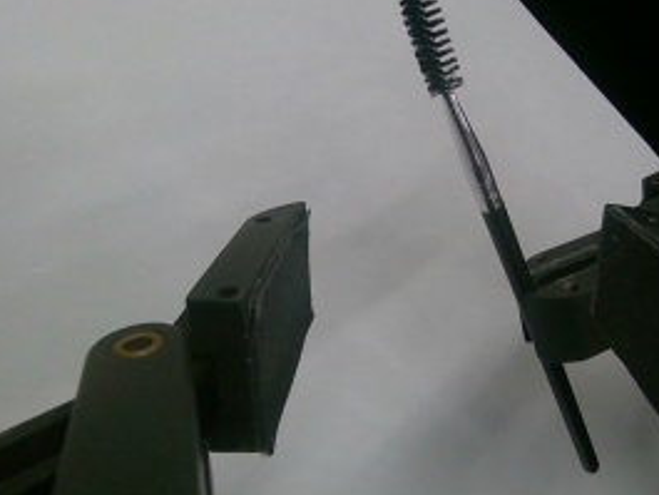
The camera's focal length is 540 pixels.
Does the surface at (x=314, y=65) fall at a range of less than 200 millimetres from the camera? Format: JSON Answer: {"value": false}
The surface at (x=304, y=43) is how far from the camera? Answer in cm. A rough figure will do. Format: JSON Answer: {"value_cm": 28}
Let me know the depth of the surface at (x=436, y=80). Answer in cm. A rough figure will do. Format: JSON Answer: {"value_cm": 12}
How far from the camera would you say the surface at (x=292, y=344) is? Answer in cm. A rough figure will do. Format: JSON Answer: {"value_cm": 9}
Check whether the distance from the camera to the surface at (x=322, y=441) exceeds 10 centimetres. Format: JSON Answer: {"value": true}
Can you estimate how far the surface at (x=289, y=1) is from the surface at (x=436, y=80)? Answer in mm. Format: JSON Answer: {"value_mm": 207}
